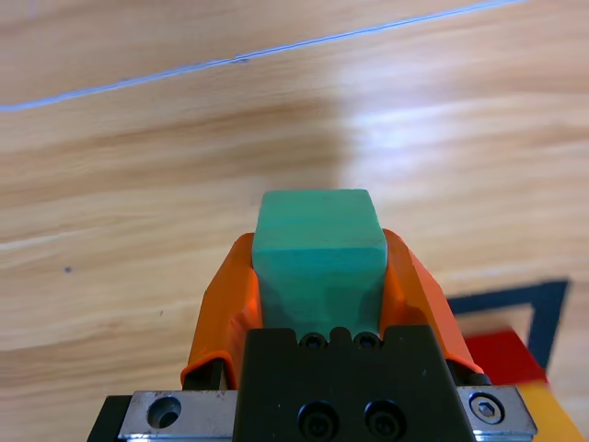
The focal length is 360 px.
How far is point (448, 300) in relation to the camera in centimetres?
22.5

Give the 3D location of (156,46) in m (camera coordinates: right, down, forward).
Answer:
(-0.058, -0.075, 0.152)

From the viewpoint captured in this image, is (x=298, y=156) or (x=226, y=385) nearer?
(x=226, y=385)

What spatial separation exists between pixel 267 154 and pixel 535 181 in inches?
5.44

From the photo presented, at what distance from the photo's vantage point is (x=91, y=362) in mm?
249

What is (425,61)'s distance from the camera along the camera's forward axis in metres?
0.156

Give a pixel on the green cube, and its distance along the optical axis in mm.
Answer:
(319, 247), 108 mm

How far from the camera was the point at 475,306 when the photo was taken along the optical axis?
0.746 feet

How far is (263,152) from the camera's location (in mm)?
176

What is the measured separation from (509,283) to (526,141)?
0.296ft

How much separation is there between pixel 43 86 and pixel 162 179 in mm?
64

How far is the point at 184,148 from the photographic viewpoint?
17.4 centimetres

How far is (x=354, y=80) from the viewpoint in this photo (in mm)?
160

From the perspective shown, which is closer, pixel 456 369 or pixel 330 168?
pixel 456 369

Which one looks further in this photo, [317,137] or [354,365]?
[317,137]

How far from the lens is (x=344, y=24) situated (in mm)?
149

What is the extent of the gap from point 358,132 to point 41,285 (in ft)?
0.669

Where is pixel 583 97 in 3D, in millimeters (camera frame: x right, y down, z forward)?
(133, -58, 164)
